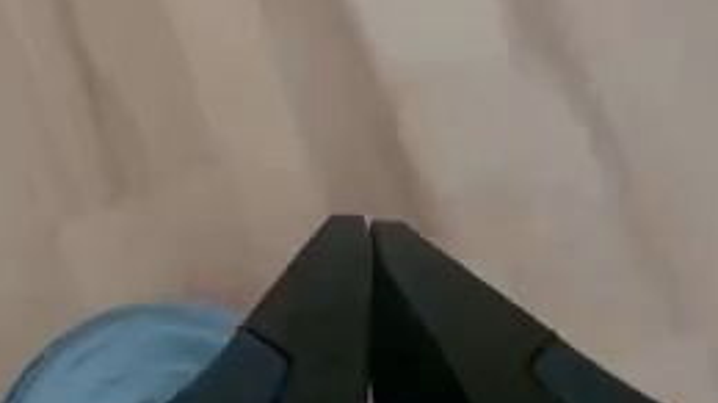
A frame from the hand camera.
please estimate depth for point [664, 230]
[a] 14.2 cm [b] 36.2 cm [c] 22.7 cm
[c]
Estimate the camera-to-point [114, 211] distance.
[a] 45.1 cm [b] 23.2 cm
[b]
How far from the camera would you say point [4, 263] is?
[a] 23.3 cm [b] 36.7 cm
[a]
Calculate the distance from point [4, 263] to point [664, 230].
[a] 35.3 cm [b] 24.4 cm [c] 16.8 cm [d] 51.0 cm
[c]
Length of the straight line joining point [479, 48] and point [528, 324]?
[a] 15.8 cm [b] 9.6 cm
[a]
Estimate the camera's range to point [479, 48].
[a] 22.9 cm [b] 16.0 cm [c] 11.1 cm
[a]
